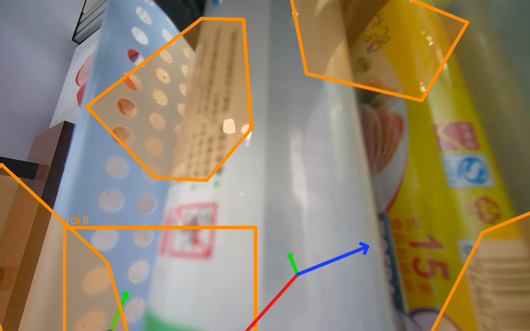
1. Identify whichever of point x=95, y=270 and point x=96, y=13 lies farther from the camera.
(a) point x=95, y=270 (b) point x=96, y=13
b
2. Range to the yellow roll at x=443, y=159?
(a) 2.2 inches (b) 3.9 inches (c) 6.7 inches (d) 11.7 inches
a
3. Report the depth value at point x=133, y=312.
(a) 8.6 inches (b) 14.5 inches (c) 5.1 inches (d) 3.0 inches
d
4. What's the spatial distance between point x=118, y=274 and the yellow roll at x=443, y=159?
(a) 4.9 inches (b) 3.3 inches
a
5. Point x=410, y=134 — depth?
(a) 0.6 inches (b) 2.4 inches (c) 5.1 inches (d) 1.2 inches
b
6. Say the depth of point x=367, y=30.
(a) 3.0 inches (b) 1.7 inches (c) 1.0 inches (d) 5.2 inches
a
